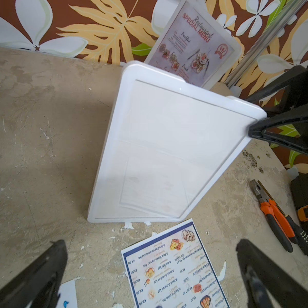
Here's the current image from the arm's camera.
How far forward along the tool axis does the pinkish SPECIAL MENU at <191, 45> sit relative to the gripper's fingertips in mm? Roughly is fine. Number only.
341
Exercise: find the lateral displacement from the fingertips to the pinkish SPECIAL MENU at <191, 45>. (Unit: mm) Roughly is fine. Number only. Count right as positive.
75
